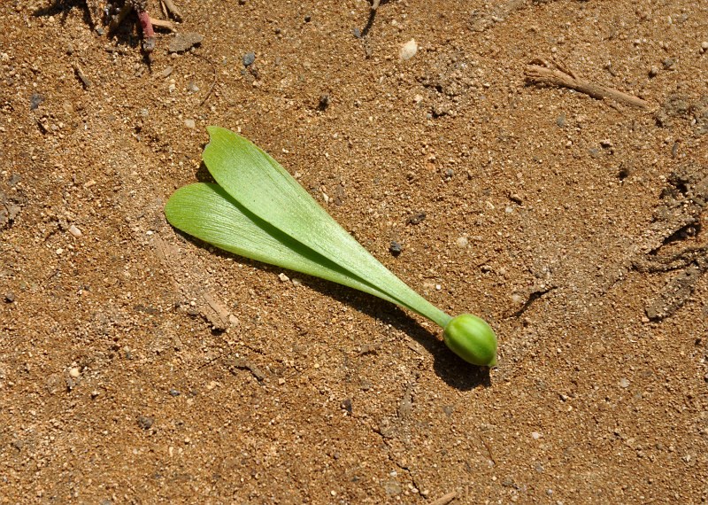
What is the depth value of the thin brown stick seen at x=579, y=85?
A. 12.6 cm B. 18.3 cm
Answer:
B
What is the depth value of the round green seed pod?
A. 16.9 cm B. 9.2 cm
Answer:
A
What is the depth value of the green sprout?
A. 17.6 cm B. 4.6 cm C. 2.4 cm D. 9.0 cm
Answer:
A
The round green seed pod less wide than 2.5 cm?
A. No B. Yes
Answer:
B
